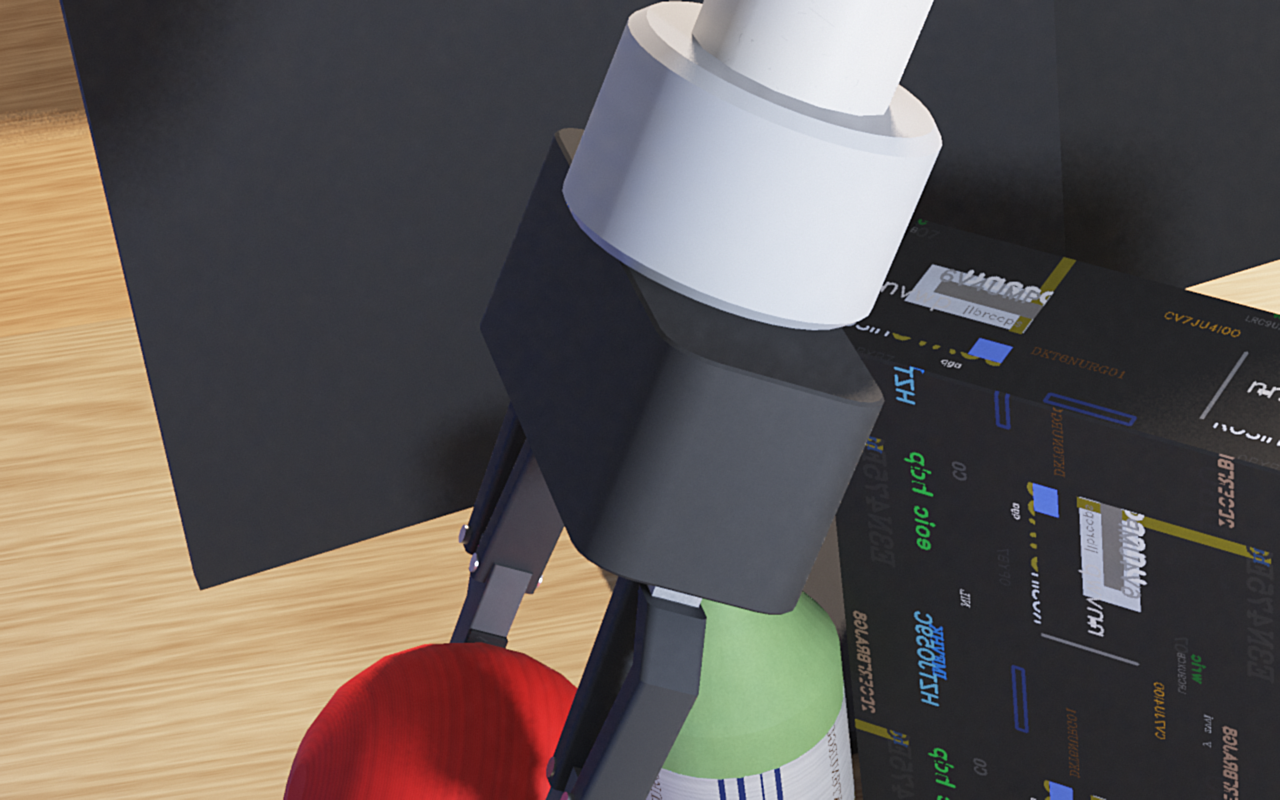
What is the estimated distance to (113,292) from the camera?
2961mm

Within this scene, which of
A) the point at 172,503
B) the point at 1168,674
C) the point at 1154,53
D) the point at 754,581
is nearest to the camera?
the point at 754,581

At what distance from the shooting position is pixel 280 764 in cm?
131.8

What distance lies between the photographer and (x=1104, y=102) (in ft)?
4.186

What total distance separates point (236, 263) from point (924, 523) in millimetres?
221

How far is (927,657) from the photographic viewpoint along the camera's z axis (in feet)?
3.804

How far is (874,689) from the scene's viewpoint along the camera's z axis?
3.872ft

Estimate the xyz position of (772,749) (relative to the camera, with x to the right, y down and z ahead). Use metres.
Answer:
(0.037, 0.097, 1.152)

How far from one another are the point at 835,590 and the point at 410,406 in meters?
0.167

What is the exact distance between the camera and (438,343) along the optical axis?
4.086 ft

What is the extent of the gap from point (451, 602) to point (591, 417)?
516 millimetres

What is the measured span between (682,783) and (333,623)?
9.29 inches

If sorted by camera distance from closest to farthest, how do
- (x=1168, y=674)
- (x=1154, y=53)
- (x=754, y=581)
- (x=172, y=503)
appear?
(x=754, y=581) → (x=1168, y=674) → (x=1154, y=53) → (x=172, y=503)

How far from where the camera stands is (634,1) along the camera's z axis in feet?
3.919

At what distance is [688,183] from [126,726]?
0.539 m

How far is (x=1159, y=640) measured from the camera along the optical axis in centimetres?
110.6

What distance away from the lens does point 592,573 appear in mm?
1371

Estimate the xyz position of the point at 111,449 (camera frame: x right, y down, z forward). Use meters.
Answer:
(-0.184, 0.017, 1.445)

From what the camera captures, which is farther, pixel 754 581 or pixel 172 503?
pixel 172 503

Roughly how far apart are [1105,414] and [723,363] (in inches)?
10.28

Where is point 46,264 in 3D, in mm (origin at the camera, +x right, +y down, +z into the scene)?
(-428, -98, 2994)

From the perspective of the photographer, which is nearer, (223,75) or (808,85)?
(808,85)

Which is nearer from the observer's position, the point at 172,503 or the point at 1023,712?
the point at 1023,712
